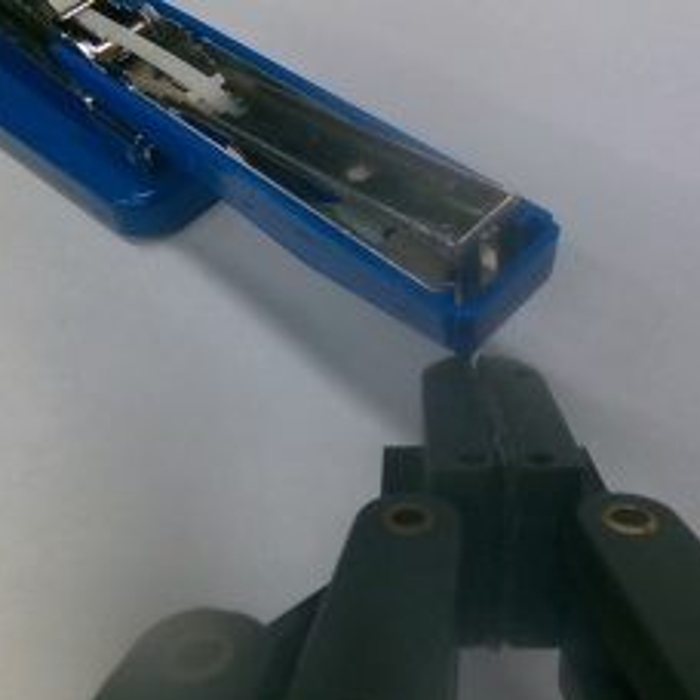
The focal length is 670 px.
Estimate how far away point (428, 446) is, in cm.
8.0
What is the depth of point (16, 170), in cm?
16.6
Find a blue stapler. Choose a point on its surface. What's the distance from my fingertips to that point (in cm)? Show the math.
Where the fingertips would meet: at (469, 406), depth ≈ 11.2 cm
Blue stapler: at (158, 118), depth ≈ 12.6 cm
Ahead = object depth - fingertip depth = 12.6 - 11.2 = 1.4 cm
Right of the fingertips ≈ -5.8 cm
Down from the fingertips ≈ -5.4 cm
Straight-line distance = √(ahead² + right² + down²) = √(1.4² + (-5.8)² + (-5.4)²) = 8.0 cm
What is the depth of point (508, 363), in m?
0.103
